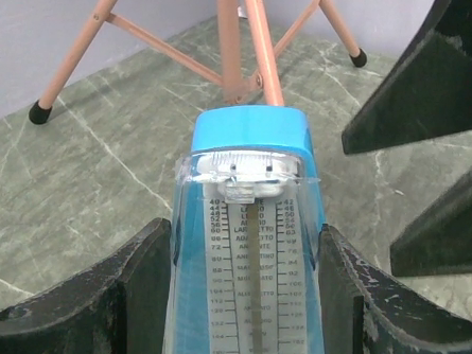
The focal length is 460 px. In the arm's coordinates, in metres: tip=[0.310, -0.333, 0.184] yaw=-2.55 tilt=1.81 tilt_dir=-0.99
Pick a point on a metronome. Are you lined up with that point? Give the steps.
Metronome: pixel (250, 237)
Where the gripper would land if lowered straight down: (249, 230)
Gap right in the picture ≈ 0.001 m
Gap up in the picture ≈ -0.011 m
Picture right, in the arm's axes = (cos(yaw), sin(yaw)) = (cos(-2.55), sin(-2.55)) = (-0.830, -0.558)
Picture up, in the arm's axes = (-sin(yaw), cos(yaw)) = (0.558, -0.830)
Move = gap right · picture right + gap up · picture up = 0.001 · (-0.830, -0.558) + (-0.011) · (0.558, -0.830) = (-0.007, 0.009) m
Goal = tip + move = (0.310, -0.333) + (-0.007, 0.009) = (0.303, -0.324) m
Length of the move = √((-0.007)² + 0.009²) = 0.011 m
Lined up (within 0.02 m)? 0.011 < 0.02, so yes
